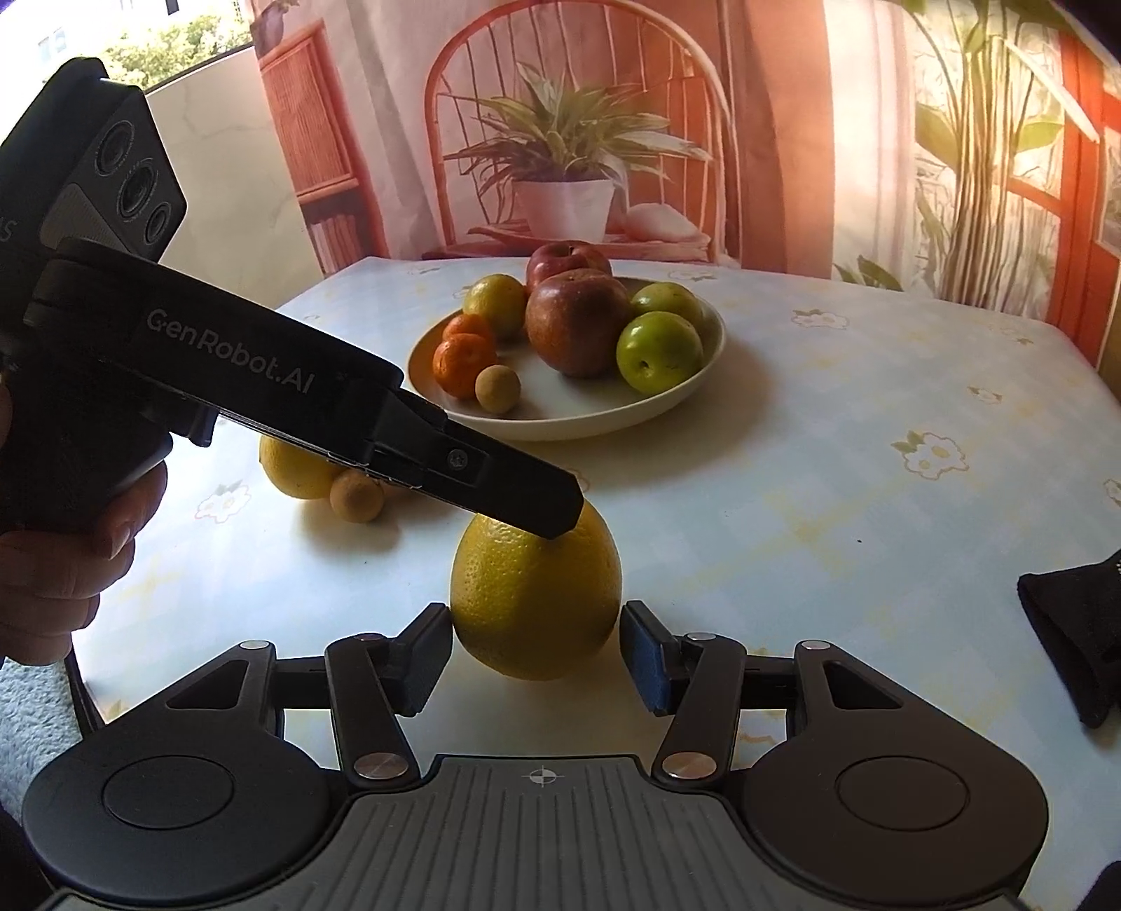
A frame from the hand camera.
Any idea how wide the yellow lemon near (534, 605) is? approximately 4.5 cm
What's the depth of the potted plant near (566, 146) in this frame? approximately 52.6 cm
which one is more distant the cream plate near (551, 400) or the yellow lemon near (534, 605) the cream plate
